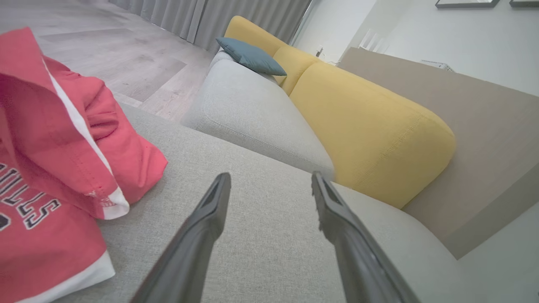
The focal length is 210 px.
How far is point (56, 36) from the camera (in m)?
1.220
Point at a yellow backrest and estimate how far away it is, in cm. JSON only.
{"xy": [388, 141], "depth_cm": 70.2}
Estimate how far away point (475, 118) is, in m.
0.754
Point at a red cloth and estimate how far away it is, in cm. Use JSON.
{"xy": [77, 152], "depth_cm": 15.7}
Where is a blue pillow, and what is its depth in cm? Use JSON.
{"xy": [249, 56], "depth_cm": 158.6}
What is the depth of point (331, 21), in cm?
225.1
